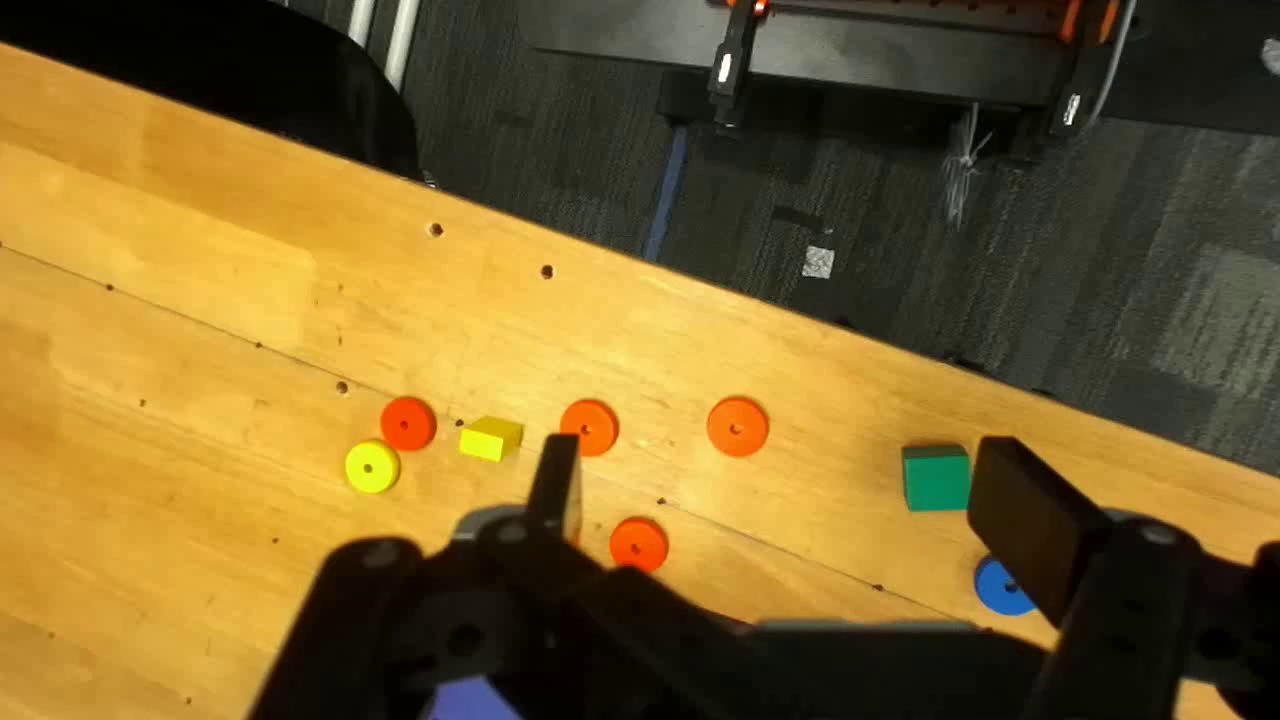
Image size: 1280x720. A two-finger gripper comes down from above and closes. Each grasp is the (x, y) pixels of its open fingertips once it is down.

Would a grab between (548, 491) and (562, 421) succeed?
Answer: No

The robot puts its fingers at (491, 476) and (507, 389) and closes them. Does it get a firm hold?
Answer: Yes

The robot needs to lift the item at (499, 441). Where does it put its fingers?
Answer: [[491, 467], [508, 399]]

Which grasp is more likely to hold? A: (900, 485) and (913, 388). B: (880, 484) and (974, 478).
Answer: B

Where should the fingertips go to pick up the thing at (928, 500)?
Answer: [[882, 493], [982, 449]]

